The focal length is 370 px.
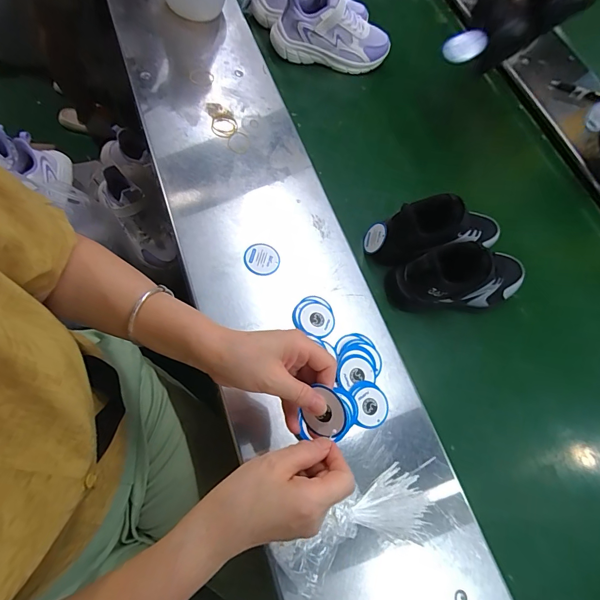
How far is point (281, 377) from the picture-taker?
1.009 ft

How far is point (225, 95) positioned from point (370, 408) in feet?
1.77

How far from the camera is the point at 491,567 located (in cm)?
40.8

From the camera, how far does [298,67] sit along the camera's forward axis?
729mm

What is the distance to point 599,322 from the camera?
0.64 metres

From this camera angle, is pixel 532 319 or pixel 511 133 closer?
pixel 532 319

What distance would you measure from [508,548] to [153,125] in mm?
743

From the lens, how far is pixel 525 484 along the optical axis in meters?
0.49

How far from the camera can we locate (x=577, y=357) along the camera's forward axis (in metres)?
0.60

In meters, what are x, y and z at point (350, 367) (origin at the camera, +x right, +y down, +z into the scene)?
(0.062, 0.084, 0.454)

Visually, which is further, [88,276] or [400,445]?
[400,445]

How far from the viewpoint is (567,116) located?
34.58 inches

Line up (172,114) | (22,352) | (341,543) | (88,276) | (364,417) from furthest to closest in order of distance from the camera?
(172,114) > (364,417) > (341,543) > (88,276) > (22,352)

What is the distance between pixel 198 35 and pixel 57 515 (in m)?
0.75

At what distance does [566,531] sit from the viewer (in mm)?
478

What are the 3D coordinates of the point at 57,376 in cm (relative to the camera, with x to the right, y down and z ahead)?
(-18.6, 5.9, 27.3)

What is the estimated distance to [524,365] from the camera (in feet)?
1.84

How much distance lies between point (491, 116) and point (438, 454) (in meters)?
0.74

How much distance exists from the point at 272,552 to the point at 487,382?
36.9cm

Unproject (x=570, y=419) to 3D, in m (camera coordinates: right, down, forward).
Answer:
(0.387, 0.172, 0.546)

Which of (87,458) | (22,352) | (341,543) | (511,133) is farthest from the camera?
(511,133)

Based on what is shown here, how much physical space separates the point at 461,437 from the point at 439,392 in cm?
6.1

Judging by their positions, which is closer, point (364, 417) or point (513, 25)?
point (364, 417)
